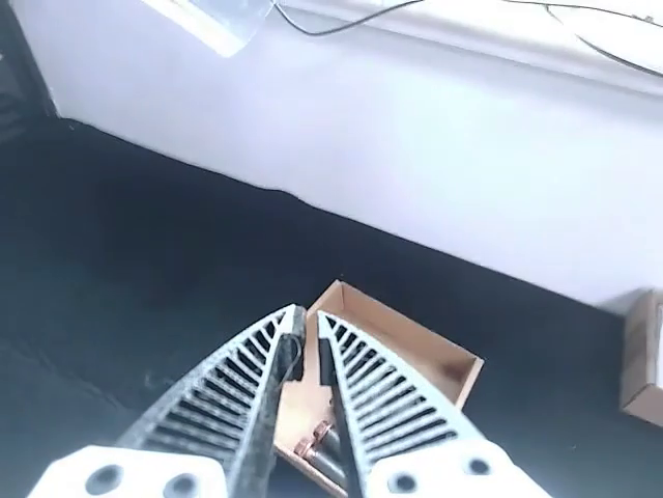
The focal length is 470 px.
> depth from camera for the spot at pixel (48, 304)
1: 48.4 cm
2: 24.5 cm
1: 48.4 cm
> depth from camera for the spot at pixel (28, 429)
1: 39.9 cm
2: 12.1 cm
3: 72.4 cm
4: 22.0 cm
1: 39.9 cm
> depth from camera for the spot at pixel (336, 157)
1: 51.5 cm
2: 77.8 cm
3: 177.5 cm
4: 117.5 cm
1: 51.5 cm
> depth from camera for the spot at pixel (573, 209)
1: 43.2 cm
2: 30.7 cm
1: 43.2 cm
